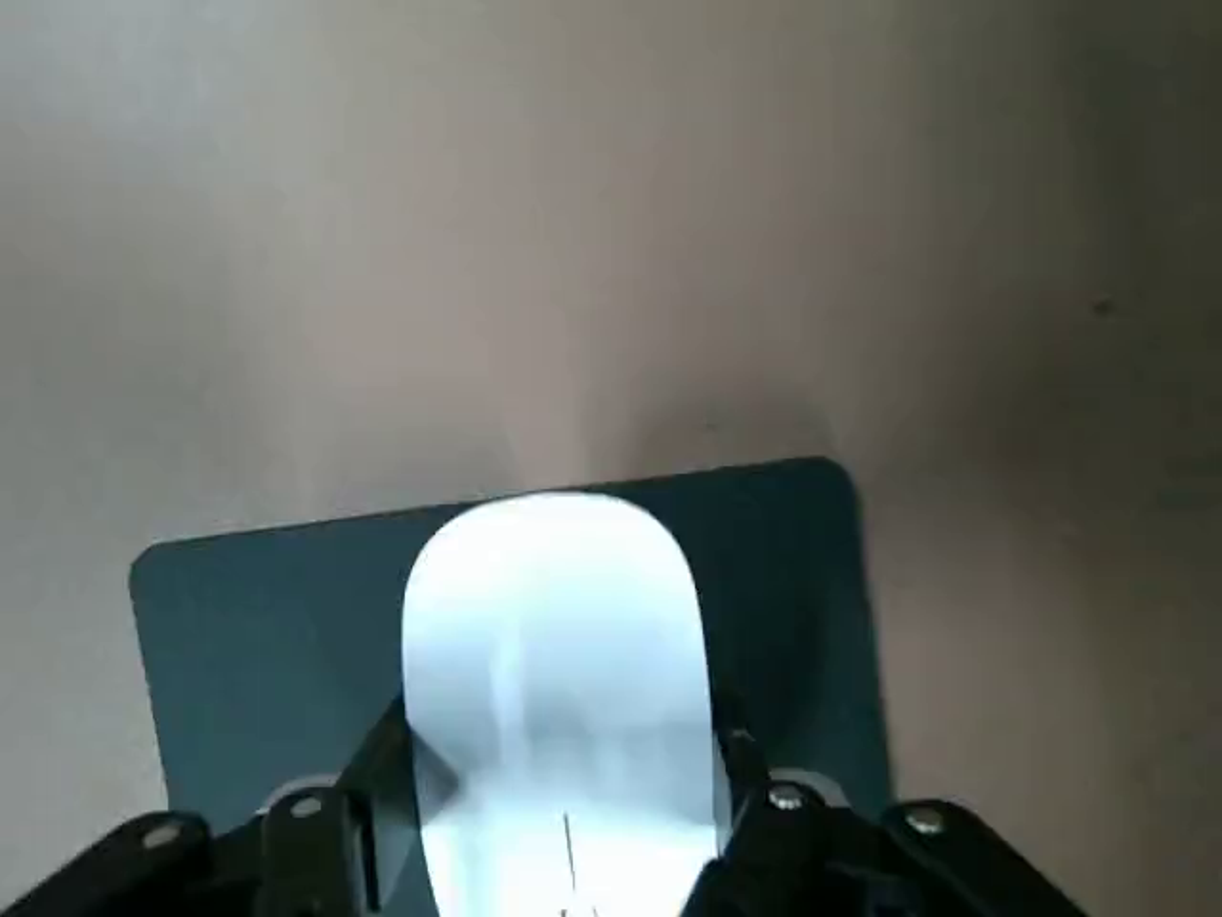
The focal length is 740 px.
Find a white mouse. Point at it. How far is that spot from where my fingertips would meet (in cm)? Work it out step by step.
Where the fingertips would meet: at (573, 721), depth ≈ 15.6 cm
White mouse: at (558, 669), depth ≈ 13.6 cm
Ahead = object depth − fingertip depth = 13.6 − 15.6 = -2.0 cm
Right of the fingertips ≈ -0.2 cm
Down from the fingertips ≈ -1.6 cm
Distance = √(ahead² + right² + down²) = √((-2.0)² + (-0.2)² + (-1.6)²) = 2.6 cm
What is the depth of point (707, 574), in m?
0.200
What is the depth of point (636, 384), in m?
0.200
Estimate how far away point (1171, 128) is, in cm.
18.5
